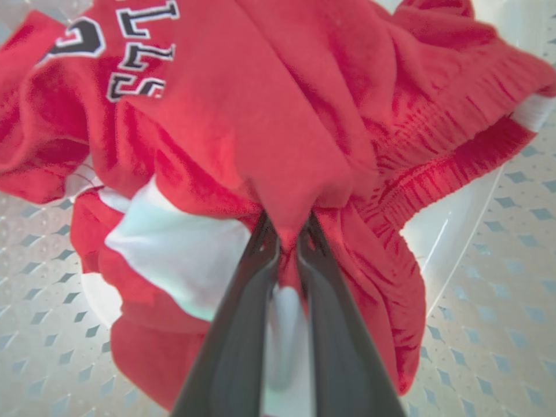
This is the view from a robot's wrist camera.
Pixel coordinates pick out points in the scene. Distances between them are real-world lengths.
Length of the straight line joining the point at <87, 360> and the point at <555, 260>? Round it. 21 centimeters
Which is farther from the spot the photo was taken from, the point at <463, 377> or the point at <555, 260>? The point at <463, 377>
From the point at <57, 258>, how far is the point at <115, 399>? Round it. 7 centimeters
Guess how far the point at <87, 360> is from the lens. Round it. 13 centimeters
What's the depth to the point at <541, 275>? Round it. 12 centimeters
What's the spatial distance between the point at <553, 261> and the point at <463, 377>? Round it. 7 centimeters
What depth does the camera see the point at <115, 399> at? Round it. 12 centimeters
